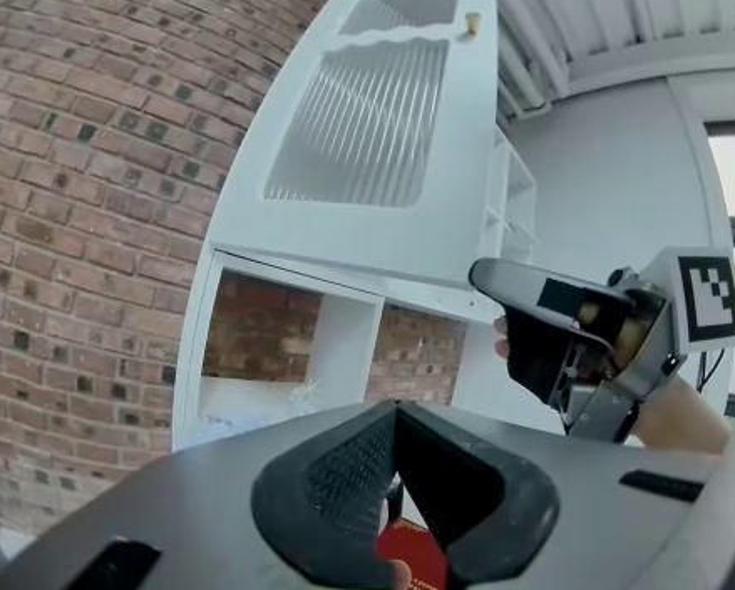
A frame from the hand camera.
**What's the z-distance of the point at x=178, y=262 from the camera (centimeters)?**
50.3

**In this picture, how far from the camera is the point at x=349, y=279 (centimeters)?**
40.4

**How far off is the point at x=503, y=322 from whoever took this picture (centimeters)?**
19.4

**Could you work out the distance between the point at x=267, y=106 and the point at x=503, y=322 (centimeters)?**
38.9

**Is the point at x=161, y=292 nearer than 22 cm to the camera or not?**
nope

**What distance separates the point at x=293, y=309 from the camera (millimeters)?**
669

